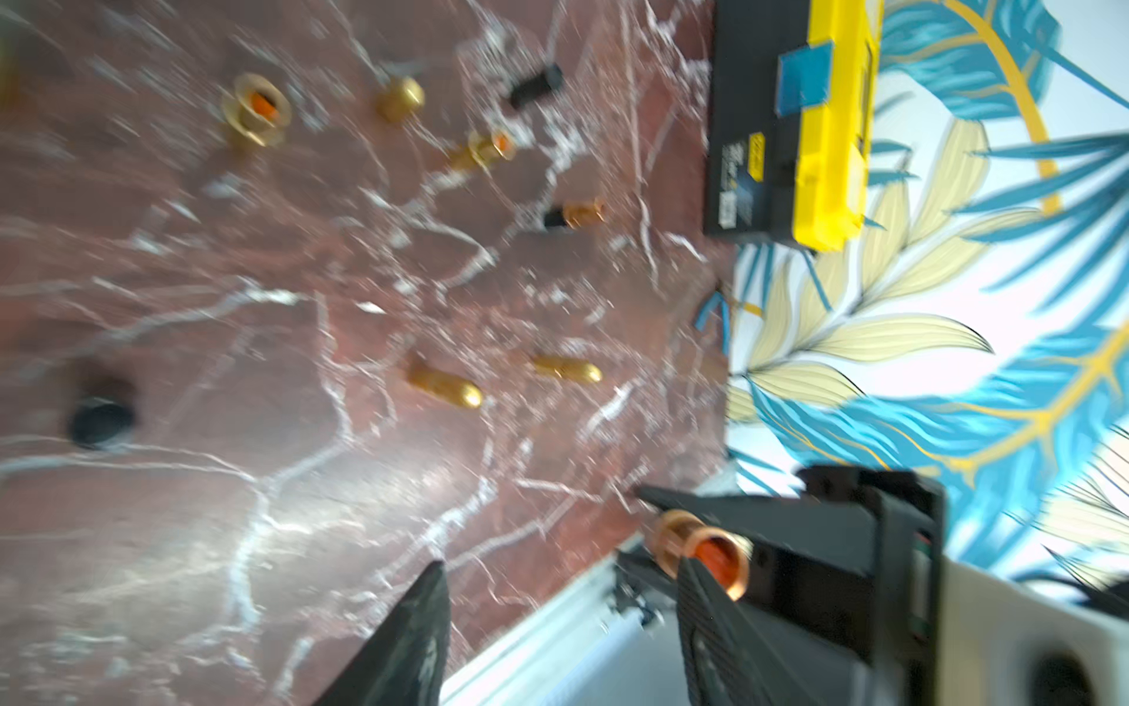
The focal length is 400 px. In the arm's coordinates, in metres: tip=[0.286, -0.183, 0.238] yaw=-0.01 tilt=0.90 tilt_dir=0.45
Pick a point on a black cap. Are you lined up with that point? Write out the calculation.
Black cap: at (103, 420)
Going straight down, the gripper lands at: (295, 412)
Error right in the image ≈ -0.074 m
Error up in the image ≈ 0.020 m (measured in the arm's xy plane; from this camera angle, the point appears below the landing spot)
Image right, in the arm's axes = (cos(yaw), sin(yaw)) = (cos(-0.01), sin(-0.01)) = (1.000, -0.010)
Image up, in the arm's axes = (-sin(yaw), cos(yaw)) = (0.010, 1.000)
Move = error right × image right + error up × image up = -0.074 × (1.000, -0.010) + 0.020 × (0.010, 1.000) = (-0.074, 0.021) m
Target = tip + move = (0.286, -0.183) + (-0.074, 0.021) = (0.212, -0.162) m
Distance to move = √((-0.074)² + 0.021²) = 0.077 m
Lined up (within 0.02 m)? 0.077 ≥ 0.02, so no
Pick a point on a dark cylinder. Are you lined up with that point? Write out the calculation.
Dark cylinder: at (547, 82)
Going straight down, the gripper lands at: (295, 412)
Error right in the image ≈ 0.169 m
Error up in the image ≈ 0.221 m
Image right, in the arm's axes = (cos(yaw), sin(yaw)) = (cos(-0.01), sin(-0.01)) = (1.000, -0.010)
Image up, in the arm's axes = (-sin(yaw), cos(yaw)) = (0.010, 1.000)
Move = error right × image right + error up × image up = 0.169 × (1.000, -0.010) + 0.221 × (0.010, 1.000) = (0.171, 0.219) m
Target = tip + move = (0.286, -0.183) + (0.171, 0.219) = (0.457, 0.036) m
Distance to move = √(0.171² + 0.219²) = 0.278 m
Lined up (within 0.02 m)? 0.278 ≥ 0.02, so no
